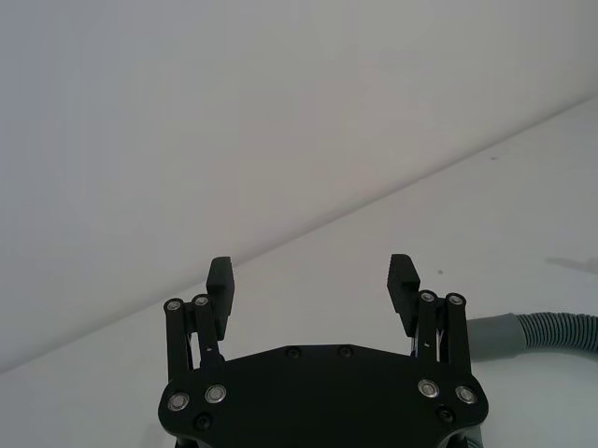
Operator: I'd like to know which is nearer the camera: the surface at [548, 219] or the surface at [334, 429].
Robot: The surface at [334, 429].
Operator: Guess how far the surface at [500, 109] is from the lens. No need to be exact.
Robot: 561 millimetres.
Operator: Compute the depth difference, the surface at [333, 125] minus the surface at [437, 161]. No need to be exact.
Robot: -120 millimetres.
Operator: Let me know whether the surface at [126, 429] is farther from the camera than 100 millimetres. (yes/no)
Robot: Yes.
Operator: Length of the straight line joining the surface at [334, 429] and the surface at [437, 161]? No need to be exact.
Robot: 516 millimetres.
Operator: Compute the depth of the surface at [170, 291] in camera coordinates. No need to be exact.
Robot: 389 millimetres.
